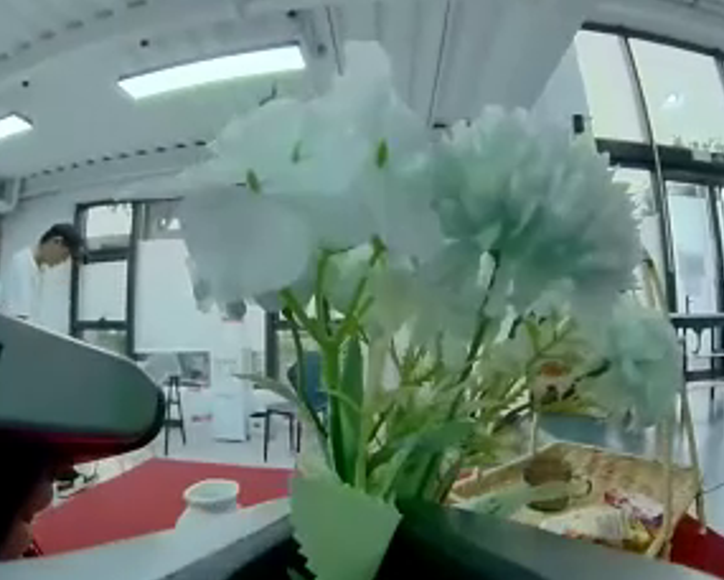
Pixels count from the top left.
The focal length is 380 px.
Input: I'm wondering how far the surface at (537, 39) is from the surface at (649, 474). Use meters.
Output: Close to 2.523 meters.
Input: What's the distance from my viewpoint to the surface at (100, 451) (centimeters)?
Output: It's about 8.8 centimeters away.
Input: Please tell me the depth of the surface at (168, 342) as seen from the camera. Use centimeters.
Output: It's roughly 356.4 centimeters from the lens.
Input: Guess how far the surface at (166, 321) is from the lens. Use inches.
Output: I'd estimate 142.2 inches.
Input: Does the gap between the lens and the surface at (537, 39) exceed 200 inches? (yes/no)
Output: No.
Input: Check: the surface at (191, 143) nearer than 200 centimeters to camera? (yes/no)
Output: No.
